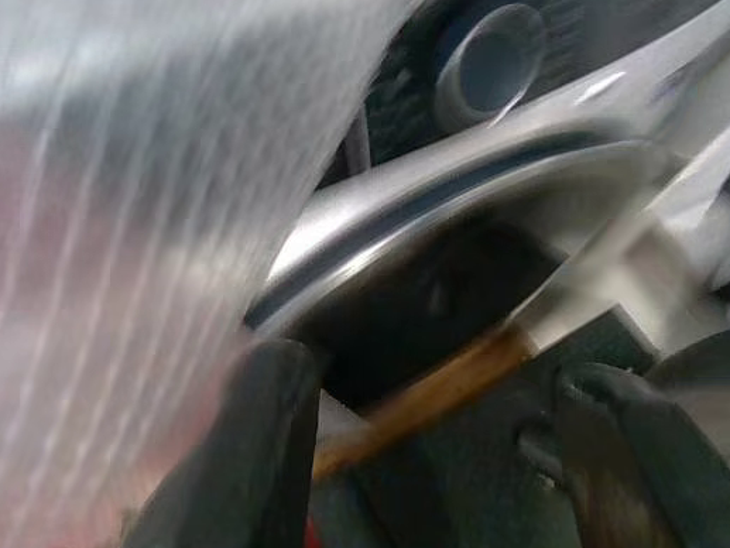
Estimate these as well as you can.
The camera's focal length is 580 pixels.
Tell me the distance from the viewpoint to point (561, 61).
~27.4 centimetres
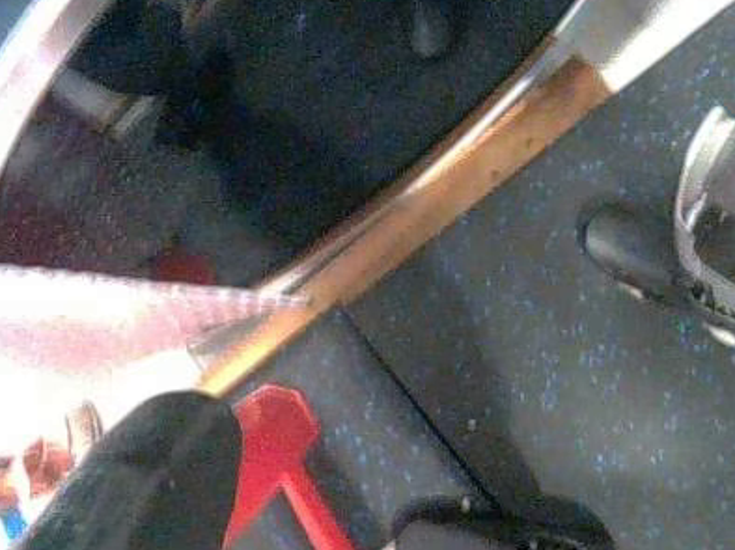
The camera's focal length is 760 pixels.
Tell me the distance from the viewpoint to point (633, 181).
~65.7 centimetres
